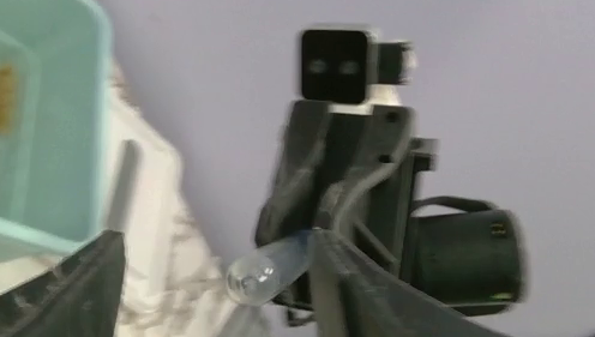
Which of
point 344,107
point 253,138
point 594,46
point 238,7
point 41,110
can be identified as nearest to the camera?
point 344,107

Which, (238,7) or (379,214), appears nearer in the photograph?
(379,214)

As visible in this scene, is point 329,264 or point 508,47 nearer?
point 329,264

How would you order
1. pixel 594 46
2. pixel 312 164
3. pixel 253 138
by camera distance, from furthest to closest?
1. pixel 253 138
2. pixel 594 46
3. pixel 312 164

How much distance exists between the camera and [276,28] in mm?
751

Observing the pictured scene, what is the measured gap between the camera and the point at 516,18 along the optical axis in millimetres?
679

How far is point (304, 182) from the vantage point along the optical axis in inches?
8.47

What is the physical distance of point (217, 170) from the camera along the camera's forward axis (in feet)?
2.792

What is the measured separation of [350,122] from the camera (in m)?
0.263

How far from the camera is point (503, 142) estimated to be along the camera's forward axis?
0.733 metres

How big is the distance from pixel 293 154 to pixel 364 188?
1.60 inches

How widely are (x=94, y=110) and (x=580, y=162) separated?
61.3 cm

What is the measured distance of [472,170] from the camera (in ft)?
2.475

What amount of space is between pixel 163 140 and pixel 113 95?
0.356ft

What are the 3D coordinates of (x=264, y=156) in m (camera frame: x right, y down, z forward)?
(-0.054, -0.019, 0.822)

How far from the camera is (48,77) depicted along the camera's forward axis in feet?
1.837

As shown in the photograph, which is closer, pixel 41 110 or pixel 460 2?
pixel 41 110

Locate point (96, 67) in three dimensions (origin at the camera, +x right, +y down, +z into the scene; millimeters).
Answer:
(-212, -106, 529)

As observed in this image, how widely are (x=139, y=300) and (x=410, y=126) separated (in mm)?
523

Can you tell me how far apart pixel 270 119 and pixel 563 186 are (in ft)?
1.363

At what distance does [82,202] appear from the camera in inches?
18.10

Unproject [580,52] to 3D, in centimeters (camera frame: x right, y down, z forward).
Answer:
(34.6, -14.3, 67.6)

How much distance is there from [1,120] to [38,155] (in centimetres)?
6.7
